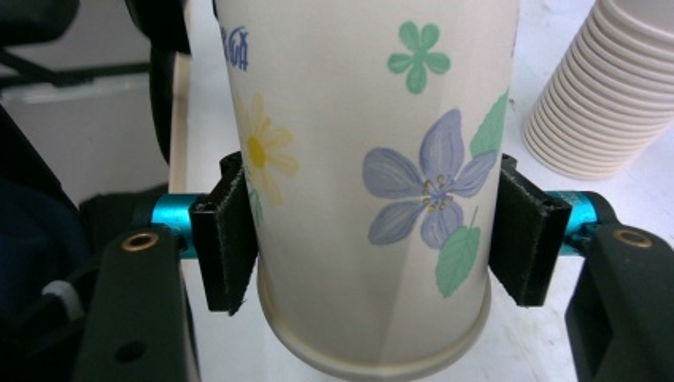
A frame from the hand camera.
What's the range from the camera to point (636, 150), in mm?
approximately 215 mm
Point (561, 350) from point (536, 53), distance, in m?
approximately 0.271 m
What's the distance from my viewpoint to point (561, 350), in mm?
approximately 172 mm
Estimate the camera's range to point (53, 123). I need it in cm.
approximately 120.7 cm
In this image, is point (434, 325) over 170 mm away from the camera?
no
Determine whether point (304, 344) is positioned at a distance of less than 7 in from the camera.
yes
